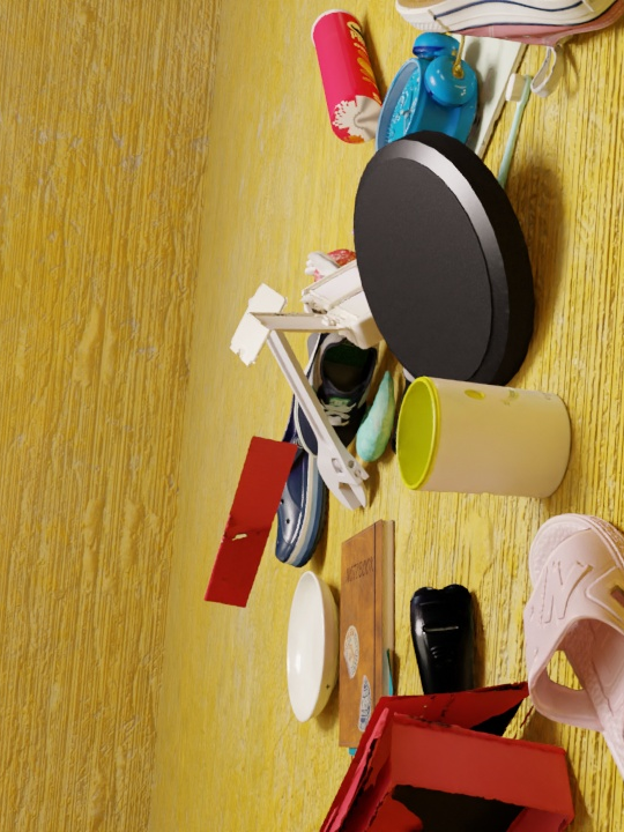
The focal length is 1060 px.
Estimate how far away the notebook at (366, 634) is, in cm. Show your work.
Edges: (357, 532), (357, 746)
Real span parallel to the image plane ~ 23.1 cm
Span in pixels = 746 - 532 = 214 px
Depth = focal length * real span / span in pixels = 1060 * 23.1 / 214 = 114.4 cm
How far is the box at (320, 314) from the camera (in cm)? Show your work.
Edges: (229, 346), (375, 326)
Real span parallel to the image plane ~ 14.8 cm
Span in pixels = sqrt((375 - 229)**2 + (346 - 326)**2) = 147 px
Depth = focal length * real span / span in pixels = 1060 * 14.8 / 147 = 106.7 cm
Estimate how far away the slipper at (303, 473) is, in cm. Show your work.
Edges: (294, 403), (280, 562)
Real span parallel to the image plane ~ 21.4 cm
Span in pixels = sqrt((294 - 280)**2 + (562 - 403)**2) = 160 px
Depth = focal length * real span / span in pixels = 1060 * 21.4 / 160 = 141.8 cm
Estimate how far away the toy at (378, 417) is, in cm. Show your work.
Edges: (394, 377), (362, 461)
Real span parallel to the image plane ~ 9.9 cm
Span in pixels = sqrt((394 - 362)**2 + (461 - 377)**2) = 90 px
Depth = focal length * real span / span in pixels = 1060 * 9.9 / 90 = 116.6 cm
